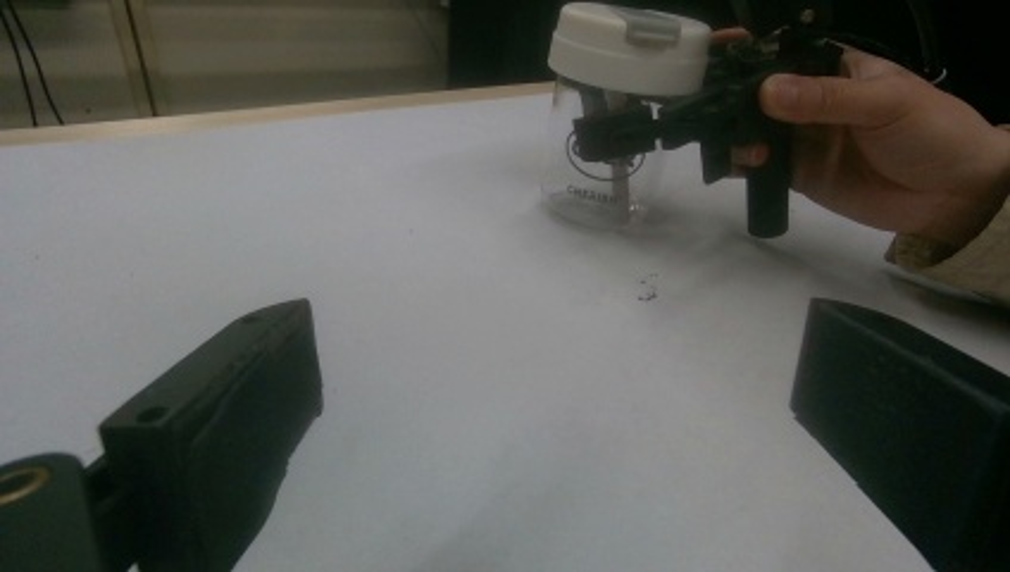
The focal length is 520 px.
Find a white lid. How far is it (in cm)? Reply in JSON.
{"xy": [630, 51], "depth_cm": 23.3}
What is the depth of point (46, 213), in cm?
25.5
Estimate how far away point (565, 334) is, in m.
0.23
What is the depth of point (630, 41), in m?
0.23
